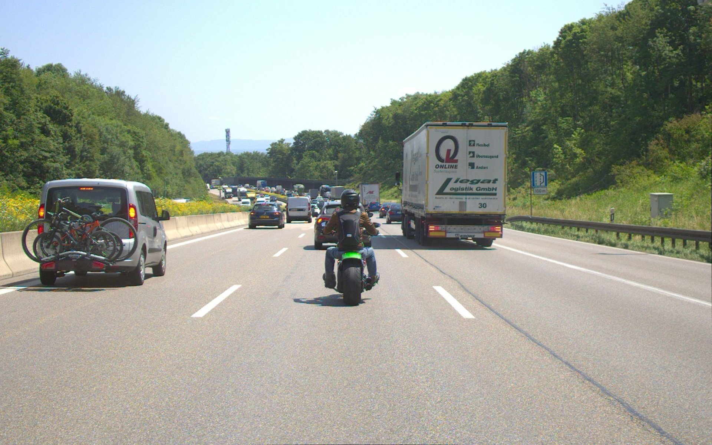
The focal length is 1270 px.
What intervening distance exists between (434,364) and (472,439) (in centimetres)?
370

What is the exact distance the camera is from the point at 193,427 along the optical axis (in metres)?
8.44

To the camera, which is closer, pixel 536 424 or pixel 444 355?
pixel 536 424

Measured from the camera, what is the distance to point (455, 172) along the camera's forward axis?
3933 cm

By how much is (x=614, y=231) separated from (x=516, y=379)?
128 ft

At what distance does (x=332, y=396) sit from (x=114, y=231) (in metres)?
11.6

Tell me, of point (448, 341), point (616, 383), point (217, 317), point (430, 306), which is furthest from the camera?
point (430, 306)

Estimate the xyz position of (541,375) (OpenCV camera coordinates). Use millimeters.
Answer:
(1617, 1352, 10955)

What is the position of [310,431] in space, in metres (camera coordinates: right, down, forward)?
(-0.28, 1.40, 8.38)

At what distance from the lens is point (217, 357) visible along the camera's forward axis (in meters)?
12.1

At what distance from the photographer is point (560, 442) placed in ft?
26.6

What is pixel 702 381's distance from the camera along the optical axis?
35.6 ft

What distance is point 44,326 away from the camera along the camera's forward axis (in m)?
14.9

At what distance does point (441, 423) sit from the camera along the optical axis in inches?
341

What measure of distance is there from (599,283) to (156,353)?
12687 mm

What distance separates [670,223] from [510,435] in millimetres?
36823

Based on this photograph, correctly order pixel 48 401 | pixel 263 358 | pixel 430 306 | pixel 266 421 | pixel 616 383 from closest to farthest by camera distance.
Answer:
pixel 266 421 < pixel 48 401 < pixel 616 383 < pixel 263 358 < pixel 430 306

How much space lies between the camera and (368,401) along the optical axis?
31.3ft

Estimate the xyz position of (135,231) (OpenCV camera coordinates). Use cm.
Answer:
(-361, 23, 2098)

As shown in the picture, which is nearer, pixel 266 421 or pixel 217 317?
pixel 266 421

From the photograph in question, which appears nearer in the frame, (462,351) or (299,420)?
(299,420)

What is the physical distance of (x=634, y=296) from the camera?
2024cm

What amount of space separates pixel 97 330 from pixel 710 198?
37973 mm
